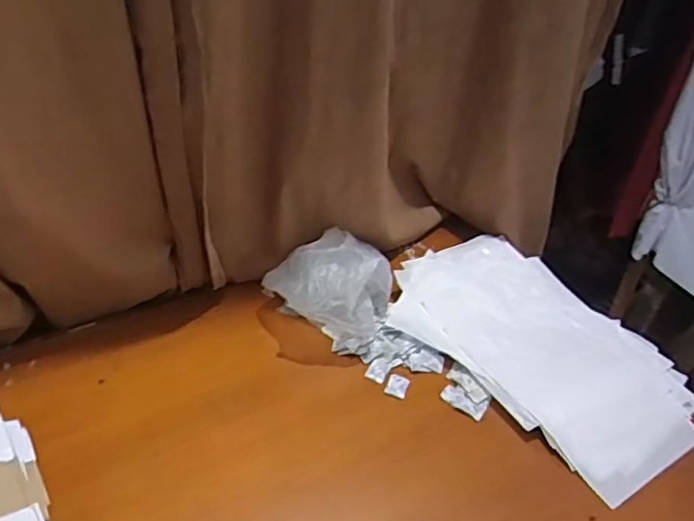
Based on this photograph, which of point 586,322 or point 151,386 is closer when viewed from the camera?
point 151,386

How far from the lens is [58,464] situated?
73.3 cm

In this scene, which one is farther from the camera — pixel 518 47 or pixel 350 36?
pixel 518 47

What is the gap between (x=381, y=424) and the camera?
0.822 metres

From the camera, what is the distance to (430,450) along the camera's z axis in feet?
2.598

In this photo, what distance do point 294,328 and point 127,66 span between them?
0.451 meters

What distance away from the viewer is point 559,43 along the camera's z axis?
88.7 centimetres

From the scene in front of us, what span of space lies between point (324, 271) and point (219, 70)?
0.315m

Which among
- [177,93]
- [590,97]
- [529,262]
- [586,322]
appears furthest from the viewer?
[590,97]

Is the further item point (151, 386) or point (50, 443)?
point (151, 386)

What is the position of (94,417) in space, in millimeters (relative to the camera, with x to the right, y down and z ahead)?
(-341, 212, 800)

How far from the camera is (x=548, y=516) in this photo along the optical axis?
0.719 m

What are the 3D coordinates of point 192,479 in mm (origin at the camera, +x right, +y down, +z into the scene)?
(-198, 281, 759)

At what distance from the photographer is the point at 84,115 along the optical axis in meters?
0.686

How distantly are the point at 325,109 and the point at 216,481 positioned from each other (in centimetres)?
50.8

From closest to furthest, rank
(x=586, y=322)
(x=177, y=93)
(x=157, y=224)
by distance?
1. (x=177, y=93)
2. (x=157, y=224)
3. (x=586, y=322)

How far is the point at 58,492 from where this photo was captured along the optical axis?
70.4 centimetres

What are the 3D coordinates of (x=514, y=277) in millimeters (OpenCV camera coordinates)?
(286, 30, 1040)

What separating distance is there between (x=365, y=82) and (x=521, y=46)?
258 millimetres

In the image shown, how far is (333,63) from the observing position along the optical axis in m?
0.786

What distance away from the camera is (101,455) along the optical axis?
762 millimetres

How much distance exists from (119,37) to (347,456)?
566 millimetres

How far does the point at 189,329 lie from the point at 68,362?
179 millimetres
